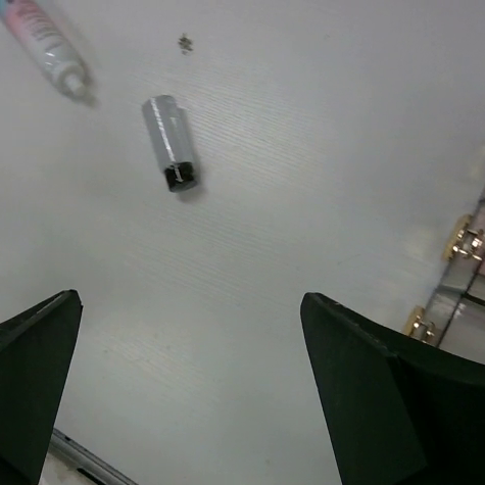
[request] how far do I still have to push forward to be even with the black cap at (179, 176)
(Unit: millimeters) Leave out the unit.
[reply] 217
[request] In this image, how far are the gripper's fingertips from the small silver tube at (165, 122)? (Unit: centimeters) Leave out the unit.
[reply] 28
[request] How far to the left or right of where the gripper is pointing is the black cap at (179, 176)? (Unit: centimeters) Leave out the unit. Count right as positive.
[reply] -1
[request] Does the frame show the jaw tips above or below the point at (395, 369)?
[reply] above
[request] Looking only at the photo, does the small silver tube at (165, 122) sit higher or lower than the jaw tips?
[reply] higher
